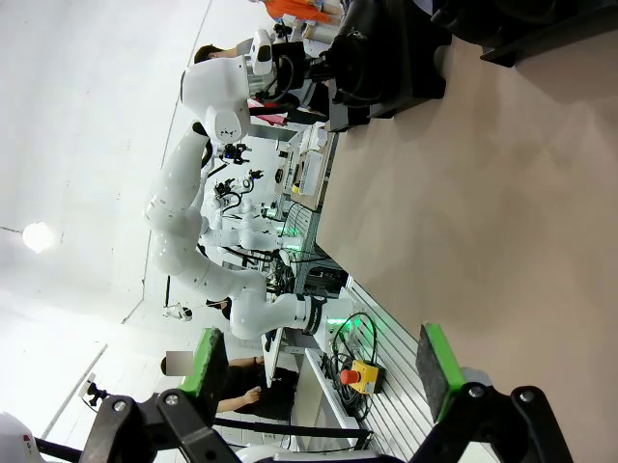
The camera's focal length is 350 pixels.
The z-distance from the camera to the table seen at (463, 193) is forty-seven centimetres.
The depth of point (150, 54) is four hundred one centimetres.
Point (96, 305) and point (417, 422) differ in depth, and the closer of them is point (417, 422).
